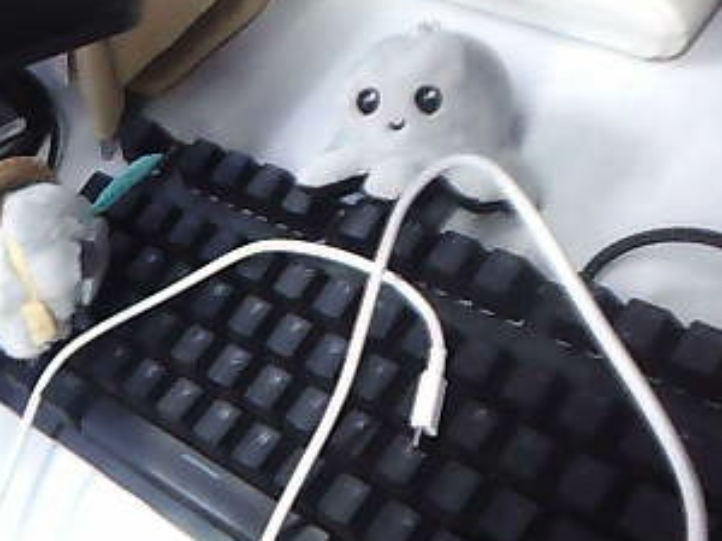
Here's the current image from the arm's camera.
<question>What is the distance between the camera and the spot at <225, 484>?</question>
<answer>Close to 35.7 cm.</answer>
<question>Judging from the image, how far is the spot at <54, 441> from the spot at <225, 484>?</question>
<answer>9.0 cm</answer>
<question>The spot at <270, 222> — depth?</question>
<answer>I'd say 41.6 cm.</answer>
<question>The spot at <241, 426> closer than 20 cm to the lens? (yes/no)</question>
<answer>no</answer>
<question>Tell me the distance from the viewpoint to the spot at <32, 467>.</question>
<answer>The camera is 42.8 cm from the spot at <32, 467>.</answer>
<question>Please estimate how far the spot at <415, 215> lies from the spot at <32, 467>.</question>
<answer>The distance is about 18.4 cm.</answer>
<question>What is the depth value of the spot at <415, 215>?</question>
<answer>That's 38.6 cm.</answer>
